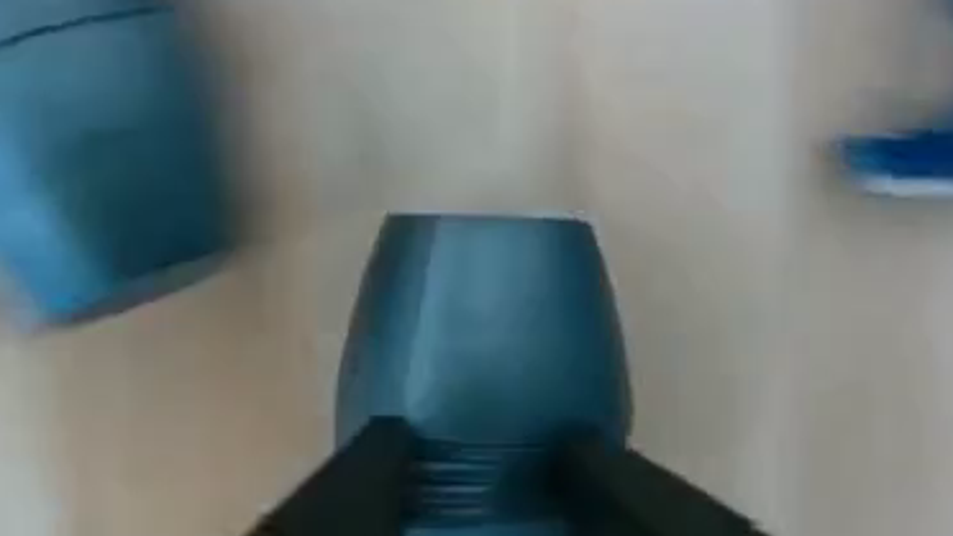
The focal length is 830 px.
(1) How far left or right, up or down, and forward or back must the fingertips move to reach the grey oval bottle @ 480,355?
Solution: 0.001 m to the left / 0.015 m up / 0.002 m back
